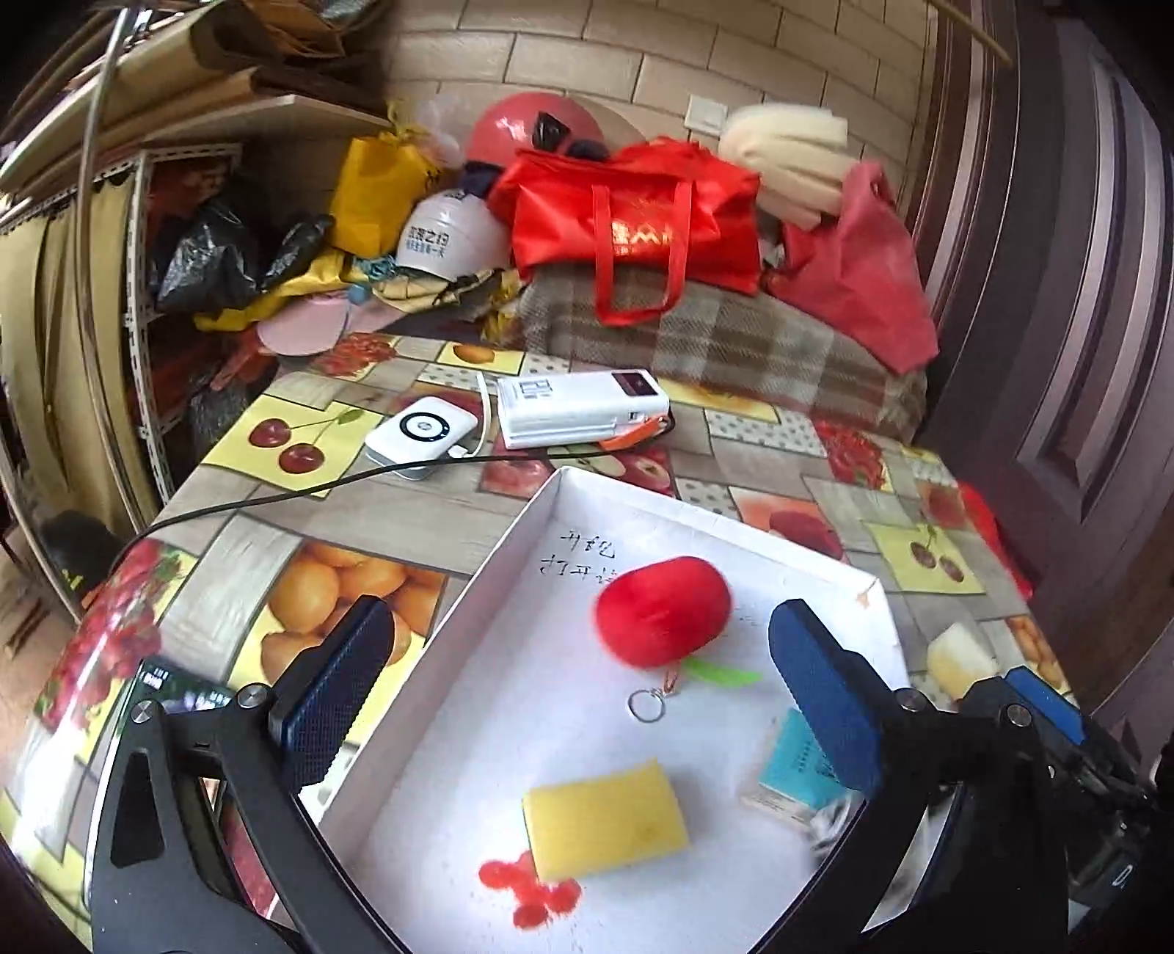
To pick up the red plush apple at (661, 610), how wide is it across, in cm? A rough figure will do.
~7 cm
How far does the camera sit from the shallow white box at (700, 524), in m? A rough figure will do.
~0.29 m
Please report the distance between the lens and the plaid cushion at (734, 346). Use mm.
~659 mm
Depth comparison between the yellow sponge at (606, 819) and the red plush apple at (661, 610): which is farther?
The red plush apple
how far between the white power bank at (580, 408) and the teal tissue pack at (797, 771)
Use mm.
~312 mm
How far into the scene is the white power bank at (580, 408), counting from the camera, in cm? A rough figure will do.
~38 cm
